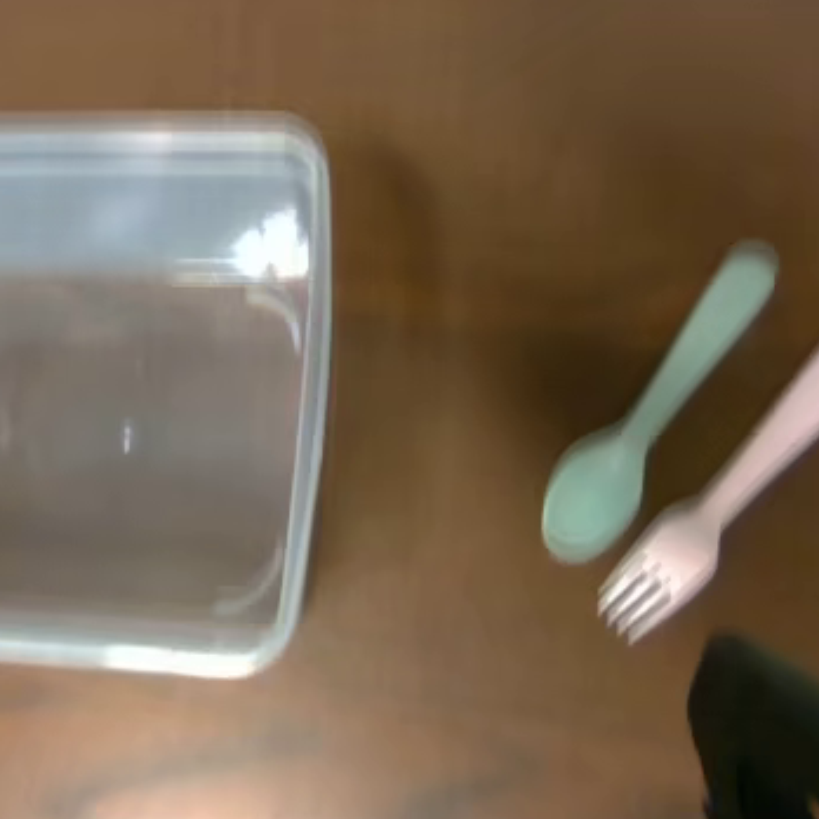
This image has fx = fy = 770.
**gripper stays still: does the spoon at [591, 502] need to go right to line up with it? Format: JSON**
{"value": false}

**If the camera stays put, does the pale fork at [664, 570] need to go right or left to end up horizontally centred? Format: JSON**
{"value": "left"}

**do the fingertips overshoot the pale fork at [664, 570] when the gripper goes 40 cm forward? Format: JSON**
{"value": true}

